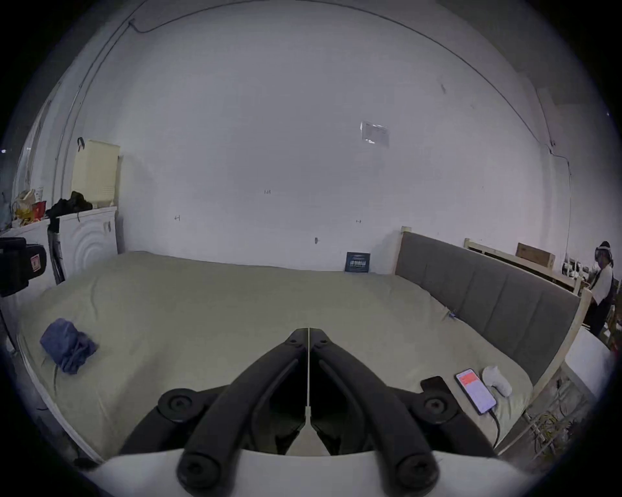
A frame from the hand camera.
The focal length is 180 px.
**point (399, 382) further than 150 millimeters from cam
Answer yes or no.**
Yes

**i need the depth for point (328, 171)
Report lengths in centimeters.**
Point (328, 171) sits about 109.6 centimeters away.

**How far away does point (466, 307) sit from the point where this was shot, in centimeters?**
I'd estimate 55.1 centimeters.

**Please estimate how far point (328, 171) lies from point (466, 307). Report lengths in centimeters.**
Straight line: 105.6 centimeters.

